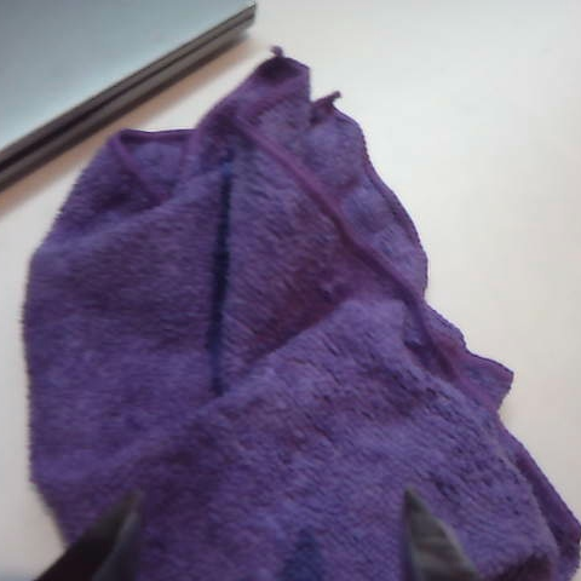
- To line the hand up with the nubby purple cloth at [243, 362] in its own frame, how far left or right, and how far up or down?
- 1.6 cm to the left, then 2.1 cm down
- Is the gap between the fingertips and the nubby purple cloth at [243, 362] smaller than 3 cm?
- no
